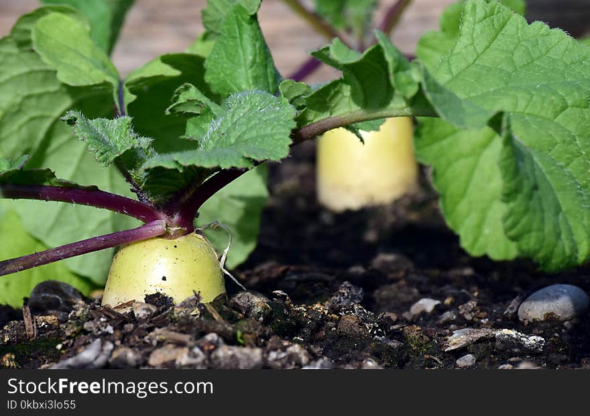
Prompt: Tell me the distance from the camera to the small pebble located at (x=88, y=356).
A: 45.3 cm
B: 86.8 cm
Response: A

Prompt: Let me know the length of the small pebble located at (x=88, y=356).
Response: 2.7 cm

Prompt: From this photo, how wide is the purple stem located at (x=204, y=196)?
Response: 0.7 cm

